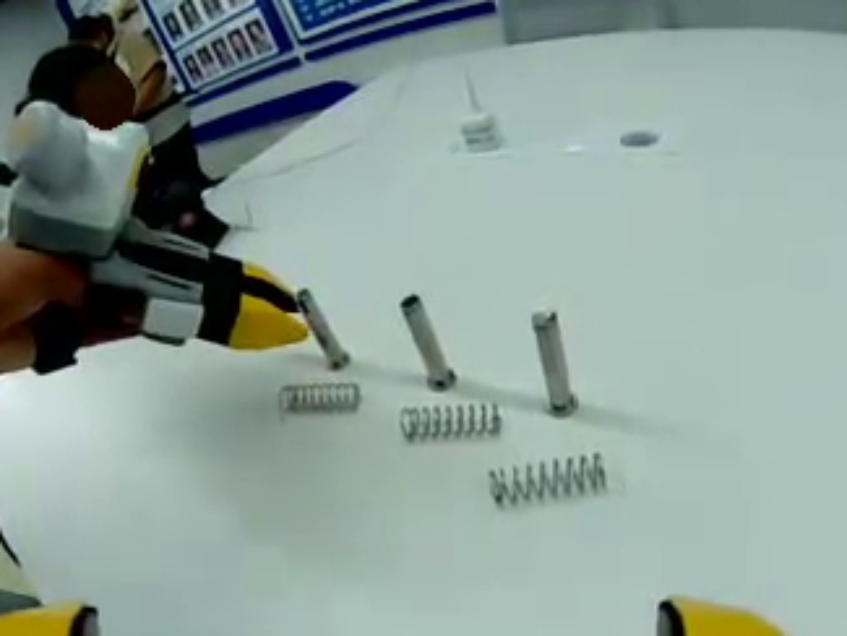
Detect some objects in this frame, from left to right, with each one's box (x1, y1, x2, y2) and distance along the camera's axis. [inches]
- metal spring: [279, 383, 362, 414]; 13.6 in
- metal spring: [399, 404, 503, 443]; 11.2 in
- metal rod: [401, 295, 456, 391]; 11.9 in
- metal spring: [487, 454, 607, 506]; 8.8 in
- metal rod: [532, 310, 576, 417]; 9.0 in

